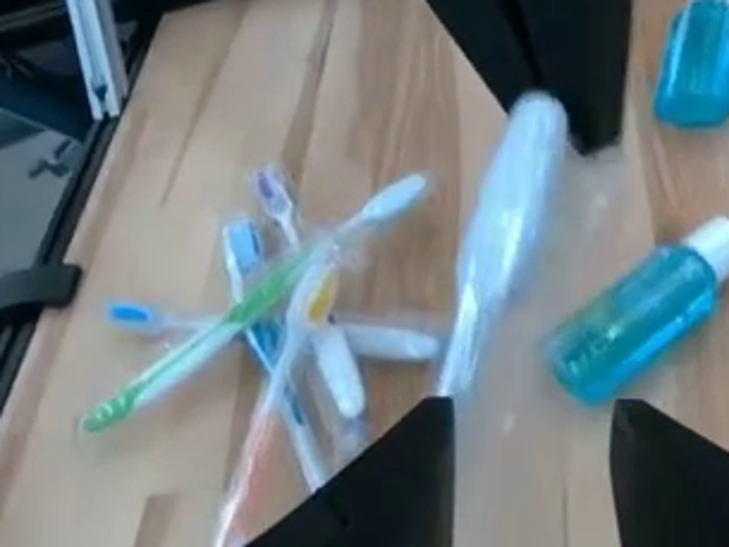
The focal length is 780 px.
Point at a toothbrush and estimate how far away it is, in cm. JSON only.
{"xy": [402, 194], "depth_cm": 35.4}
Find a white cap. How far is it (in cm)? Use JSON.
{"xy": [715, 242], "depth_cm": 30.0}
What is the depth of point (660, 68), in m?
0.38
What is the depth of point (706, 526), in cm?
7.3
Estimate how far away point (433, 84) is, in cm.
43.5
